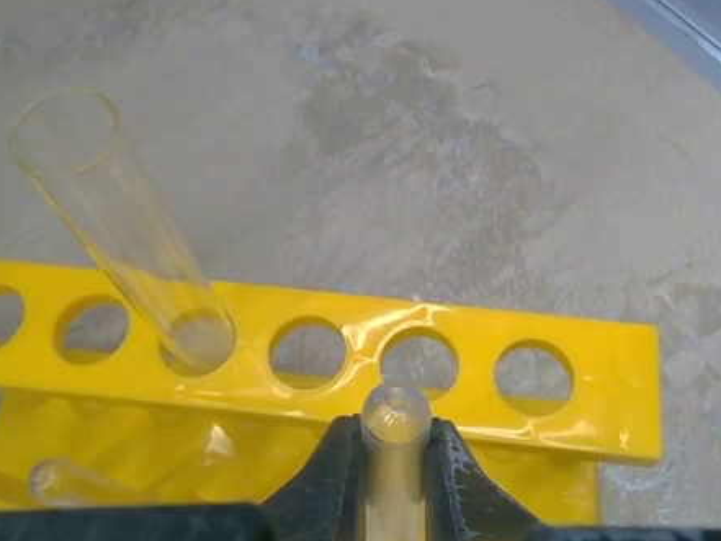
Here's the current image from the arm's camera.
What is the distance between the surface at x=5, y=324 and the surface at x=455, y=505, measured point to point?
~18 cm
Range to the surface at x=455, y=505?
~9 cm
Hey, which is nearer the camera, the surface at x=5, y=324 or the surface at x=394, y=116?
the surface at x=5, y=324
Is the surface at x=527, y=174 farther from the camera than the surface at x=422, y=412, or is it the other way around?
the surface at x=527, y=174
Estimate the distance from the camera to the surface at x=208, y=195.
~34 cm
